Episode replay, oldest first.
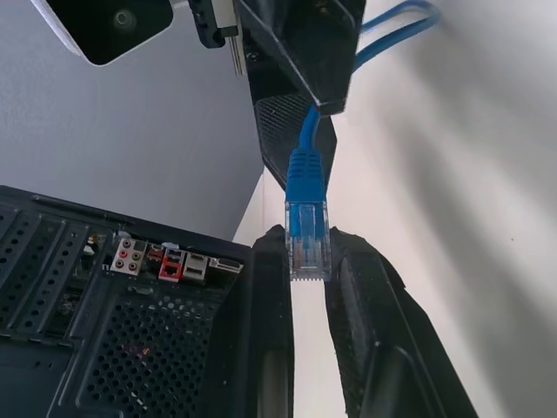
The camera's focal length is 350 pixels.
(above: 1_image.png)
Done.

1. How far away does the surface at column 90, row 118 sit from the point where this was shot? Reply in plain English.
I'd say 632 mm.
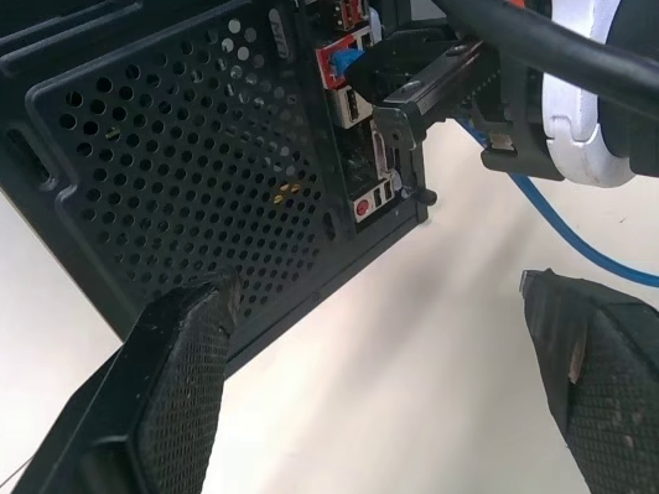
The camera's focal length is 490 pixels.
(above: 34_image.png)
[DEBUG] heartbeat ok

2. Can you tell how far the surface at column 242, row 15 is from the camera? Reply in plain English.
Close to 178 mm.
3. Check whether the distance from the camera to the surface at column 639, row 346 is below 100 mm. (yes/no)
yes
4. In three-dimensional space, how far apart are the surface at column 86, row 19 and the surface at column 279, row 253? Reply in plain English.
130 mm
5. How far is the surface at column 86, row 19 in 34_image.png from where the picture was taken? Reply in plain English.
The surface at column 86, row 19 in 34_image.png sits about 147 mm away.
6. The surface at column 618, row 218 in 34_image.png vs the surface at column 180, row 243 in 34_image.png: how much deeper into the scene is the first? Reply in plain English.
The gap is 77 mm.
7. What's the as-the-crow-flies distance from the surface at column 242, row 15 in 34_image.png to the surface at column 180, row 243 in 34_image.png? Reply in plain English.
About 92 mm apart.
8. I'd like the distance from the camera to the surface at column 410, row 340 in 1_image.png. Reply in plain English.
It's about 60 mm away.
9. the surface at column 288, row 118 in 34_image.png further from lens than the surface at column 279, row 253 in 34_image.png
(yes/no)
no
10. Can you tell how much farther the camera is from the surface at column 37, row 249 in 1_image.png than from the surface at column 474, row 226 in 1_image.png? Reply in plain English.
Close to 137 mm.
